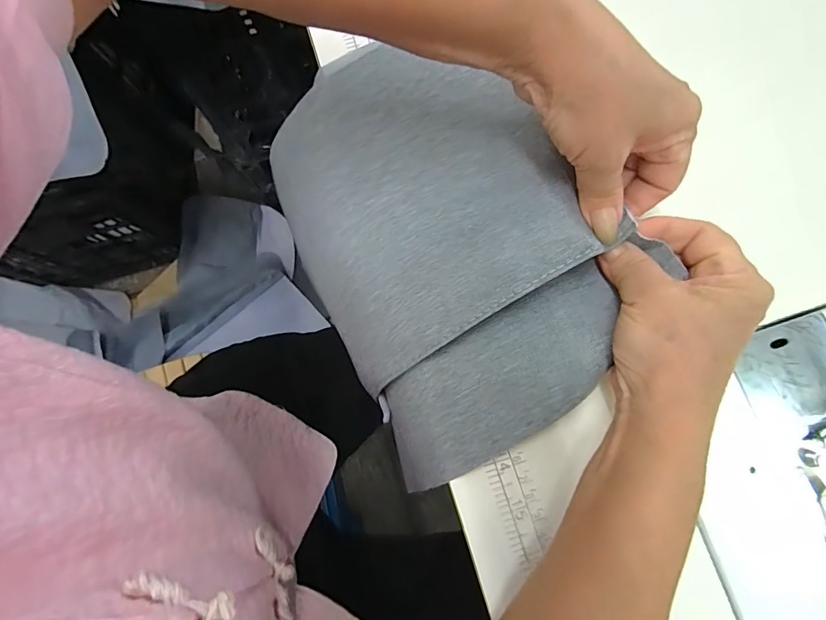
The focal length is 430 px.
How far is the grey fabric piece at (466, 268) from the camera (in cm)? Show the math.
Edges: (356, 50), (534, 435)
Actual size ≈ 25.7 cm
Apparent size = √((534 − 356)² + (435 − 50)²) = 424 px
Depth = focal length × actual size / apparent size = 430 × 25.7 / 424 = 26.1 cm
